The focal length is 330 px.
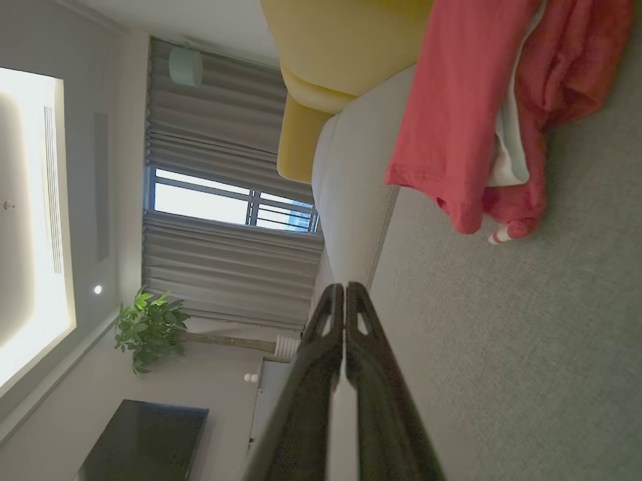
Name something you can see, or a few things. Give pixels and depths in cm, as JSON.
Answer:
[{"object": "garment", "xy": [481, 113], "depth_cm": 15.6}]

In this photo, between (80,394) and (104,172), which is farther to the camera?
(104,172)

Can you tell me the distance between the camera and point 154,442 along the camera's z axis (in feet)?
7.87

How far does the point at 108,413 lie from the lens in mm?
2640

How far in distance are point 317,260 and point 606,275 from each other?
3898 mm

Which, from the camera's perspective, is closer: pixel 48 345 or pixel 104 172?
pixel 48 345

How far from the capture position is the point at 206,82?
3.38 m

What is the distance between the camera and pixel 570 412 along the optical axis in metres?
0.12

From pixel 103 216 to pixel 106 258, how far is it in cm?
49.8

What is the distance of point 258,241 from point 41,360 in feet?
7.35

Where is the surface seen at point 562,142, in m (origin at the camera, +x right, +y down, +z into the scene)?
(0.121, -0.049, 0.160)

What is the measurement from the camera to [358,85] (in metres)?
1.18

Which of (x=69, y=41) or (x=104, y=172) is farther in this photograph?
(x=104, y=172)

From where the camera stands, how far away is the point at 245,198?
152.67 inches

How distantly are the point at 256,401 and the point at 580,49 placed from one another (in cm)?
292.4

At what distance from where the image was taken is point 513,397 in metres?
0.15

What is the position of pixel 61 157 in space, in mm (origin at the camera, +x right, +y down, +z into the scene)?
(-2033, -651, 2712)

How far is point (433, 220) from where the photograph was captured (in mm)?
281
